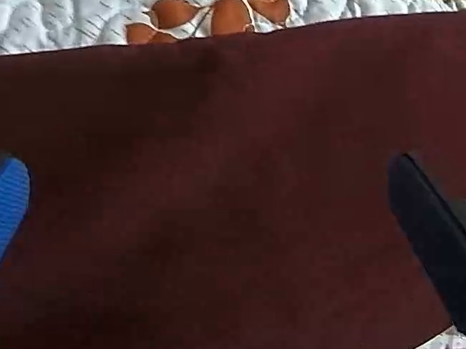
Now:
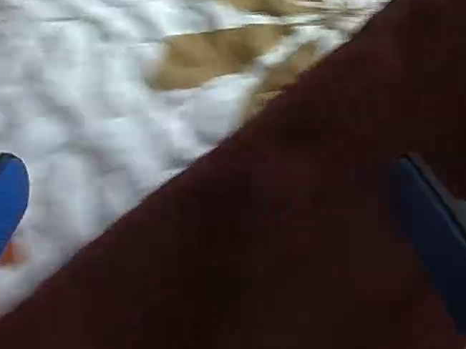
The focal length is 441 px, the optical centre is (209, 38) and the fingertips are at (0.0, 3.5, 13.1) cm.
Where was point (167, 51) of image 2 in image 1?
out of view
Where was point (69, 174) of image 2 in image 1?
out of view
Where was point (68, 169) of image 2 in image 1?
out of view
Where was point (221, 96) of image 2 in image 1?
[431, 5]
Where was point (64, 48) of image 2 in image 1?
out of view
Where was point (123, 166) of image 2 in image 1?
[368, 3]
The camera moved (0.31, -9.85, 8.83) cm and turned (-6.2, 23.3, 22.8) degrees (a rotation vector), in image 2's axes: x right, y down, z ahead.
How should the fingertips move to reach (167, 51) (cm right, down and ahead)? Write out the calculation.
Match in image 1: out of view, so can't triangulate
Depth: about 17.0 cm
Right of the camera = (x - centre x) * depth / focal length = (167 - 209) * 17.0 / 441 = -1.6 cm
Down from the camera = (y - centre y) * depth / focal length = (51 - 38) * 17.0 / 441 = 0.5 cm
From the fingertips = (right, down, depth) - fingertips = (-1.6, 0.5, 17.0) - (0.0, 3.5, 13.1) = (-1.6, -3.0, 3.9) cm
Between the fingers? no
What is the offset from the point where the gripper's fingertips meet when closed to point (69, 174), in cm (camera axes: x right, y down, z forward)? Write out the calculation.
Match in image 1: out of view, so can't triangulate
Depth: about 13.6 cm
Right of the camera: about -4.6 cm
Down from the camera: about 4.5 cm
From the fingertips = (right, down, depth) - fingertips = (-4.6, 4.5, 13.6) - (0.0, 3.5, 13.1) = (-4.6, 1.0, 0.5) cm
Between the fingers? maybe
